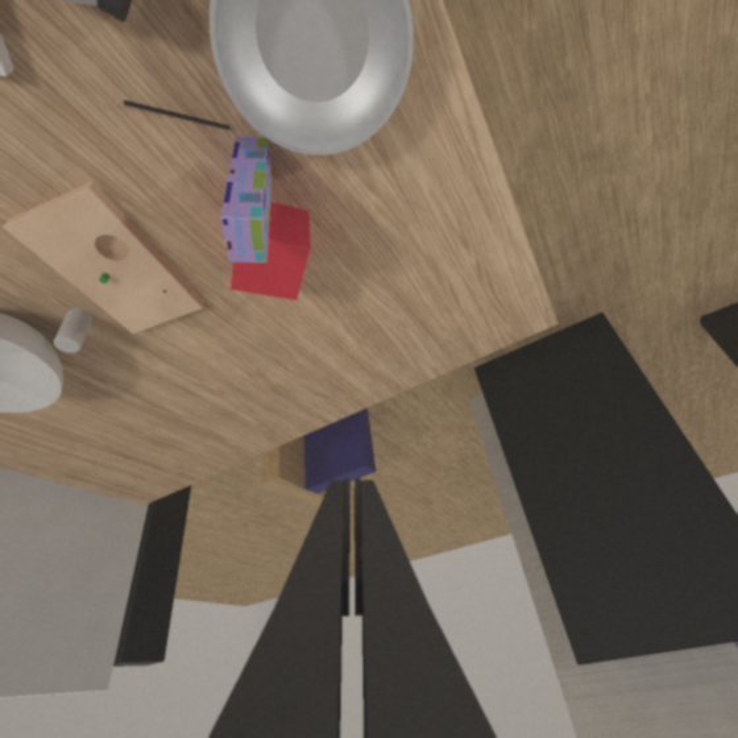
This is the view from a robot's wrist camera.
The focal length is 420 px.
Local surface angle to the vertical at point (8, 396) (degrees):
20°
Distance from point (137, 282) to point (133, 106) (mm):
173 millimeters
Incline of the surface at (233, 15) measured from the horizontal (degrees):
42°
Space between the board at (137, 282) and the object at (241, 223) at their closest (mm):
119 millimeters
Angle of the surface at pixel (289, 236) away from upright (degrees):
1°
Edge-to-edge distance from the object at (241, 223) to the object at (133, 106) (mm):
6 millimeters
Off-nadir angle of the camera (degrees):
52°
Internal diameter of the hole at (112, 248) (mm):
30 millimeters
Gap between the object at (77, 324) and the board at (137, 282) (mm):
28 millimeters
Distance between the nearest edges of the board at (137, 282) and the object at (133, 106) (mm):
78 millimeters
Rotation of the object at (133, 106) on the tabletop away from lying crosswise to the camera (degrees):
16°
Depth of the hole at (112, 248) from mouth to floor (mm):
11 millimeters
